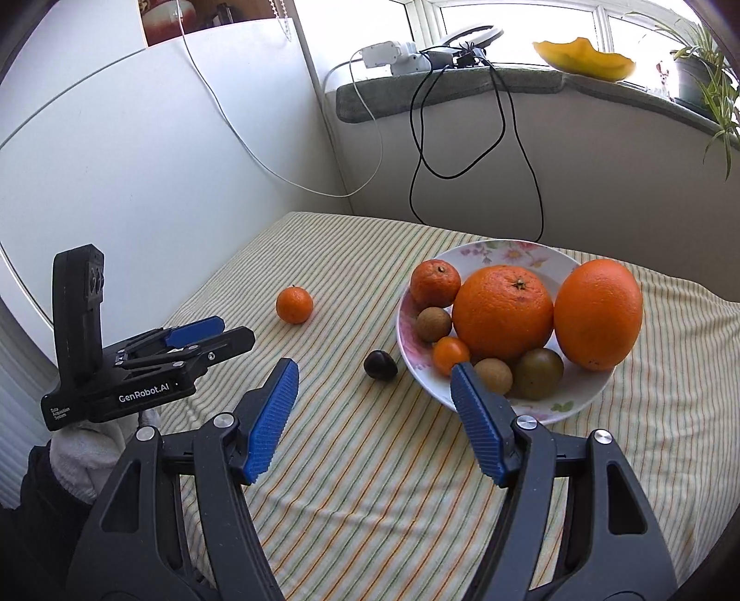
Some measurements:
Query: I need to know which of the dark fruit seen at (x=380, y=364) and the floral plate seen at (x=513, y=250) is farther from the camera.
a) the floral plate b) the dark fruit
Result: a
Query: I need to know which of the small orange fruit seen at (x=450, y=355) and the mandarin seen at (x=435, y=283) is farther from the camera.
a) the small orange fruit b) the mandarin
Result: b
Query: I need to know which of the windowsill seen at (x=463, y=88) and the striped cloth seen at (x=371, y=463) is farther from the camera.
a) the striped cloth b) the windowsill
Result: b
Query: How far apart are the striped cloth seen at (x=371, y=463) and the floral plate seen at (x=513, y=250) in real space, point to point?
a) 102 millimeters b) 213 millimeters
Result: b
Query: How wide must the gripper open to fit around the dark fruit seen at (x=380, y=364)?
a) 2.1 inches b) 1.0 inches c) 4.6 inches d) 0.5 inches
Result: b
